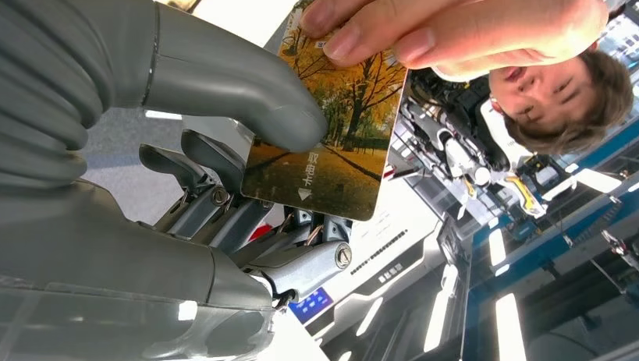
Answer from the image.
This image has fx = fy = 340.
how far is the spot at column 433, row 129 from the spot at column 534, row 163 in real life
1.6 ft
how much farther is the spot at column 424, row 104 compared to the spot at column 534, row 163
0.8 ft
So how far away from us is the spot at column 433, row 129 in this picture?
5.7 ft
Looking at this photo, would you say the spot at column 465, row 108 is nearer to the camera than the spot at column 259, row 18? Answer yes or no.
no
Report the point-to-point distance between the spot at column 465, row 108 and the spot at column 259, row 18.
4.7 ft
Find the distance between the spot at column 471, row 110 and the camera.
5.4 ft
